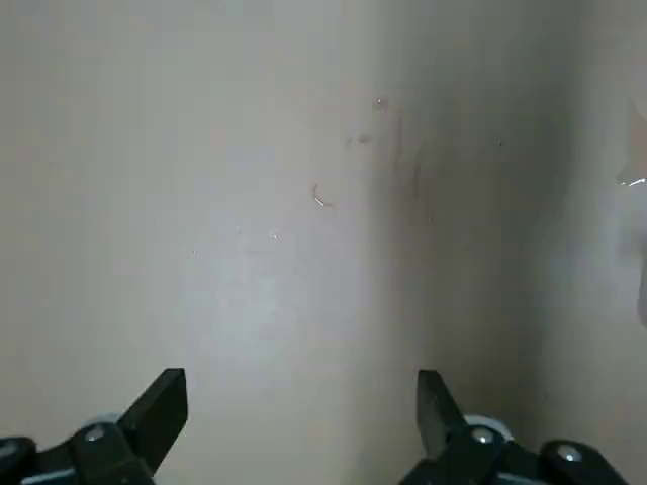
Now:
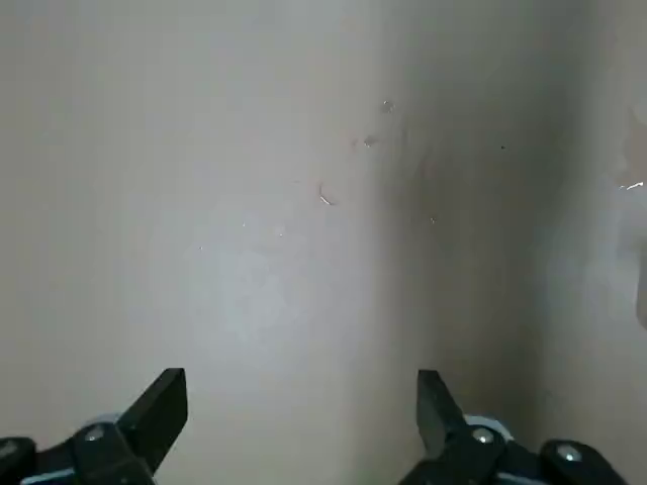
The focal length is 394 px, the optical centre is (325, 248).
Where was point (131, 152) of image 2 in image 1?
[123, 154]
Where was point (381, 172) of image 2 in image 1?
[376, 171]
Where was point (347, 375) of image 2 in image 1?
[344, 377]
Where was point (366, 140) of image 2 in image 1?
[360, 139]
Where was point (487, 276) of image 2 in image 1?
[485, 276]
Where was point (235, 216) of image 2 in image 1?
[228, 218]
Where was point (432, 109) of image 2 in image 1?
[427, 107]
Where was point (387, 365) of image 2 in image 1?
[385, 366]
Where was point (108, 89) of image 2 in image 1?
[98, 90]
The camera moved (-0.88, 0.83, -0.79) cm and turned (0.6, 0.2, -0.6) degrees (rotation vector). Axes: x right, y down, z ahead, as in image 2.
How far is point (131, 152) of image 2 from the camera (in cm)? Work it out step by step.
Same point in image 1: (123, 154)
Lens distortion: small
Corrected for the turn = (123, 154) rotated by (-0.6, -0.2, 0.6) degrees = (123, 156)
Parallax in x = 123 - 131 = -8 px, too small to triangulate
Depth: about 57.6 cm
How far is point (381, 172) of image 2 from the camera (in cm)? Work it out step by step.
Same point in image 1: (376, 171)
Lens distortion: small
Corrected for the turn = (376, 171) rotated by (-0.6, -0.2, 0.6) degrees = (375, 176)
Parallax in x = 375 - 381 = -6 px, too small to triangulate
Depth: about 57.2 cm
